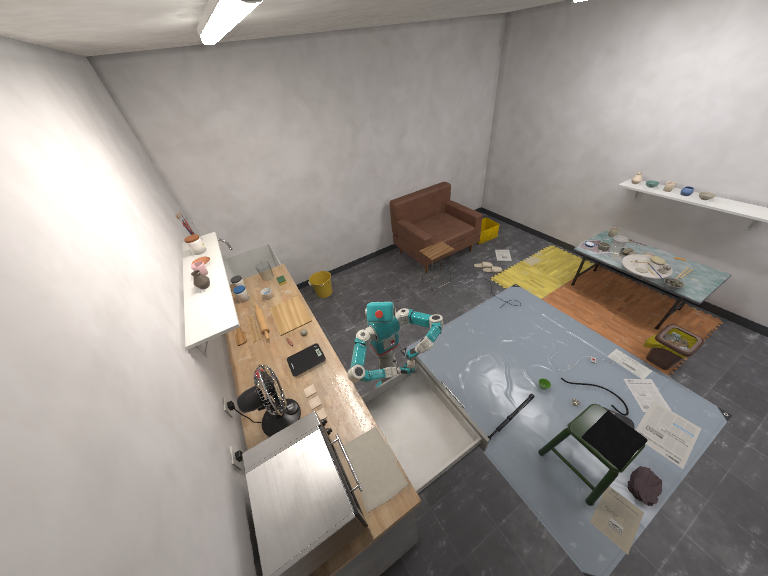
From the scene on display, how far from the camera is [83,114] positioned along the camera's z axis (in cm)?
139.2

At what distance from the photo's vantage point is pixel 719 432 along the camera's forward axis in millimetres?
2019

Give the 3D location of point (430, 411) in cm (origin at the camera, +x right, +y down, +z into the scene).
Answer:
(27.0, 71.6, 160.0)

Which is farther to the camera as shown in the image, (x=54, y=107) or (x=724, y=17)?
(x=724, y=17)

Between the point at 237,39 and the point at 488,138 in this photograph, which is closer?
the point at 237,39

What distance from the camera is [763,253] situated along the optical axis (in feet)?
7.765

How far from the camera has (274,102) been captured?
101.97 inches

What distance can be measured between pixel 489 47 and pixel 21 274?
4577mm

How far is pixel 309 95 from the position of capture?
2704 millimetres

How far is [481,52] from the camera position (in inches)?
133.53

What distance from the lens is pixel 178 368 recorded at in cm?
112.4

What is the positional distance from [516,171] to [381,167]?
2044mm

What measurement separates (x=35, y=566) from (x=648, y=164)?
168.45 inches

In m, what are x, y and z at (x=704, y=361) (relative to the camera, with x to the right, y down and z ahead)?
(2.827, 0.648, 2.434)

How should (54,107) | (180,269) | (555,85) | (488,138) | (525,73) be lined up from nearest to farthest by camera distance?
(54,107)
(180,269)
(555,85)
(525,73)
(488,138)

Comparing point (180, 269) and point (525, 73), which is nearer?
point (180, 269)

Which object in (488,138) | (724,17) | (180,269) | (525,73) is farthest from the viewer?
(488,138)

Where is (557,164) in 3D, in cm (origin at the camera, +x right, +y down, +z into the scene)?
(220.4, -156.9, 350.4)

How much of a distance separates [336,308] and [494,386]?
6.432ft

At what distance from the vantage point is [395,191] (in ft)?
12.454

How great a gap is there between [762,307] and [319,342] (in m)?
3.923

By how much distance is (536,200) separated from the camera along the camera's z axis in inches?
155.39

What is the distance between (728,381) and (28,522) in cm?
389.6
